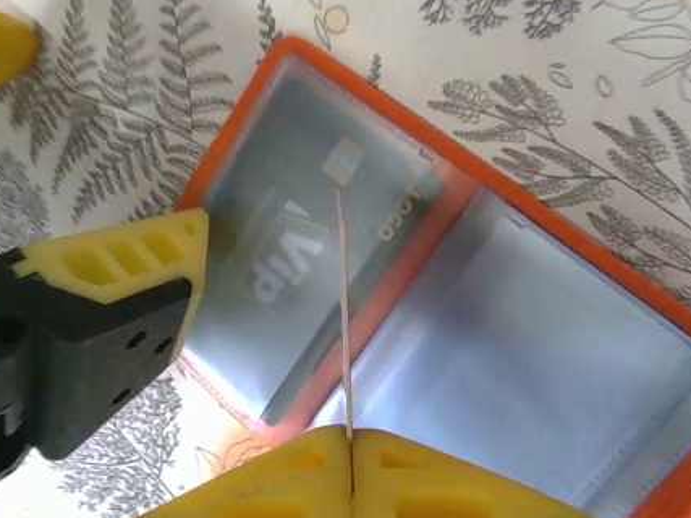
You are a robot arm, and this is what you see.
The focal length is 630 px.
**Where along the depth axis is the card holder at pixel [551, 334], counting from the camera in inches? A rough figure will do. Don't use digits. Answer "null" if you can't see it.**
six inches

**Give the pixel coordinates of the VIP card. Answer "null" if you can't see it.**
[284, 245]

